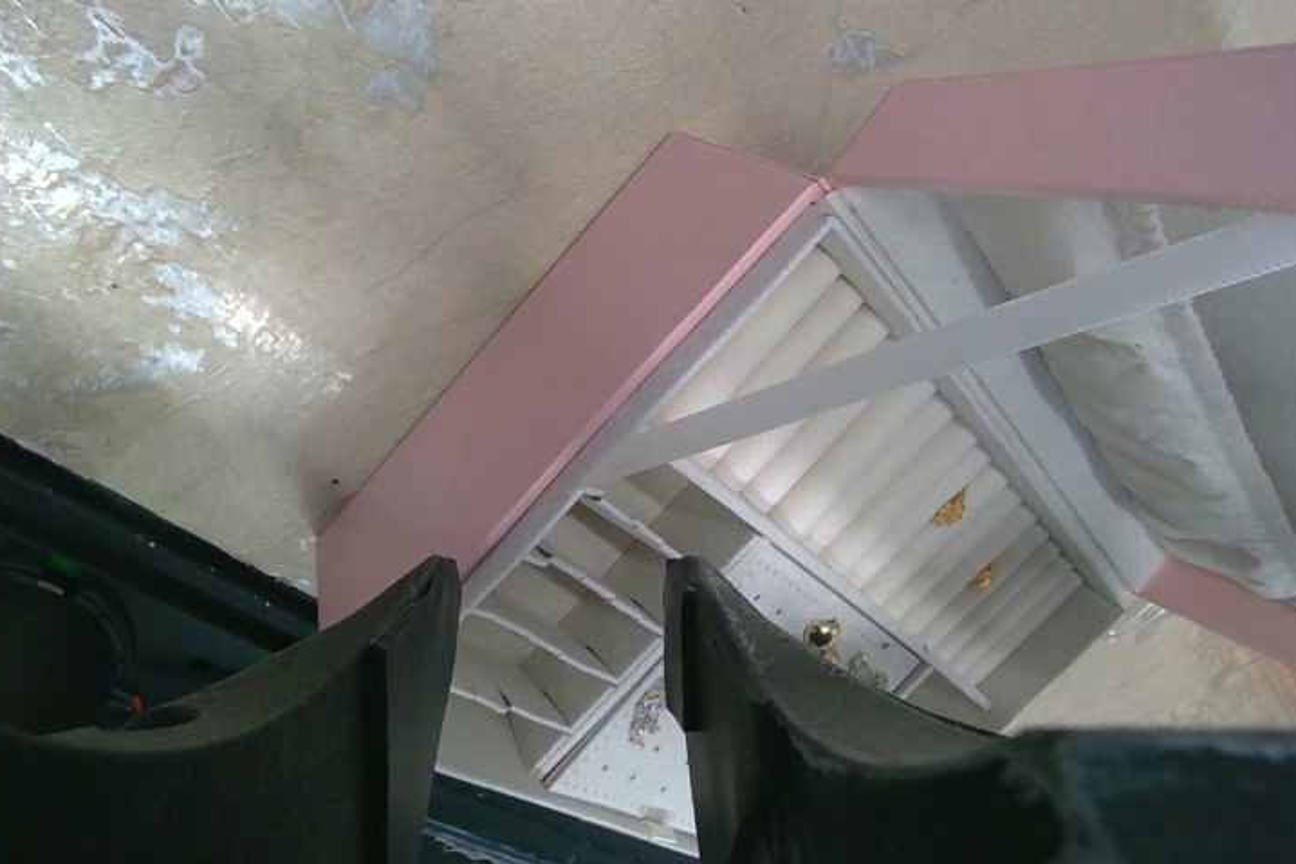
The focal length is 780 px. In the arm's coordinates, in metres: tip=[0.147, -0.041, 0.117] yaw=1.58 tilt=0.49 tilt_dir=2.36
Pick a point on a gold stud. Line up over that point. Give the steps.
Gold stud: pixel (953, 505)
Where the gripper would land: (516, 467)
Gap right in the picture: about 0.140 m
Gap up in the picture: about -0.041 m
Picture right, in the arm's axes = (cos(yaw), sin(yaw)) = (cos(1.58), sin(1.58)) = (-0.009, 1.000)
Picture up, in the arm's axes = (-sin(yaw), cos(yaw)) = (-1.000, -0.009)
Move = gap right * picture right + gap up * picture up = 0.140 * (-0.009, 1.000) + (-0.041) * (-1.000, -0.009) = (0.040, 0.140) m
Target = tip + move = (0.147, -0.041) + (0.040, 0.140) = (0.187, 0.099) m
Length of the move = sqrt(0.040^2 + 0.140^2) = 0.146 m
Lined up to begin with (within 0.02 m)? 0.146 >= 0.02, so no
